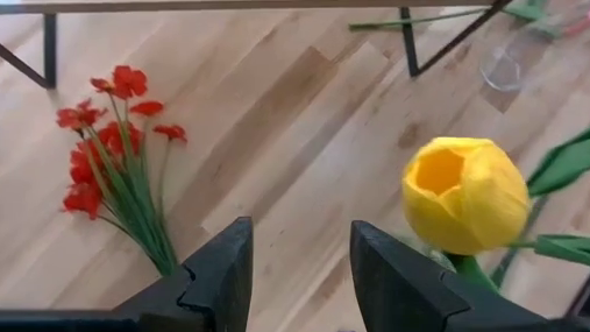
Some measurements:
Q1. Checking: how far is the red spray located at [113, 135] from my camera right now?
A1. Its depth is about 345 mm.

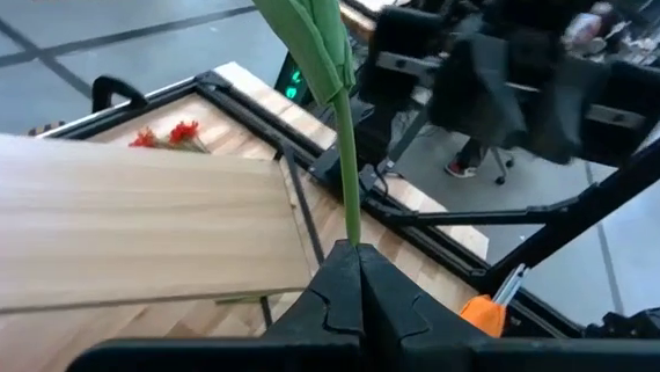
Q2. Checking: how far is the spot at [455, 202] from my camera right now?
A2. Its depth is about 2418 mm.

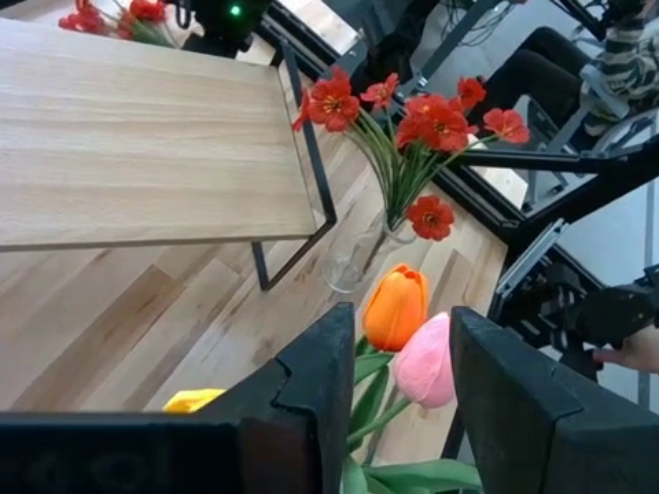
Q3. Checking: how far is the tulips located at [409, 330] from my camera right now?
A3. Its depth is about 224 mm.

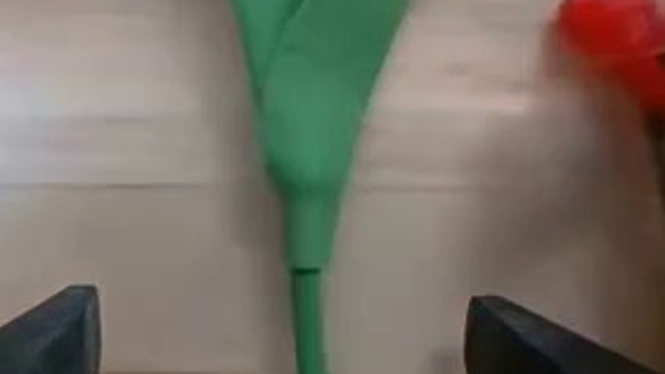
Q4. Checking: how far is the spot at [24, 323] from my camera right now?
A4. Its depth is about 87 mm.

